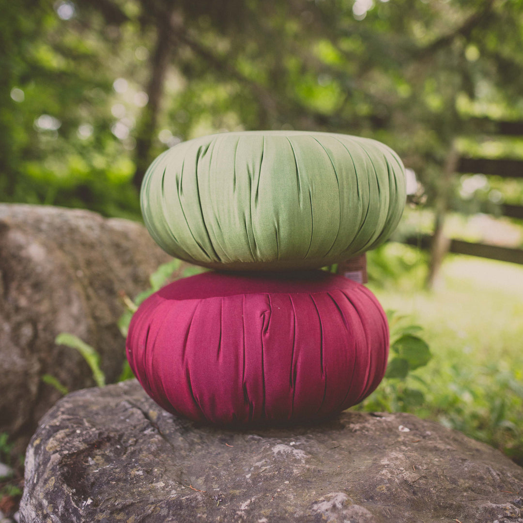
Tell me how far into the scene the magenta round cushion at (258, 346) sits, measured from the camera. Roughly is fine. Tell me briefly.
73 centimeters from the camera.
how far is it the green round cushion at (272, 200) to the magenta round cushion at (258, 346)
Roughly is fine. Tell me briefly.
Roughly 18 centimeters.
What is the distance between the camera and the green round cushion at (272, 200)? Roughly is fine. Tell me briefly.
Roughly 71 centimeters from the viewpoint.
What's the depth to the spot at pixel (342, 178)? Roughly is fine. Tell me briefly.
73 centimeters from the camera.
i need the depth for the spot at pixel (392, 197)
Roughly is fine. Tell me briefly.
It's 78 centimeters away.
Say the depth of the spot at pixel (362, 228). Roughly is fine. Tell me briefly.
Around 76 centimeters.
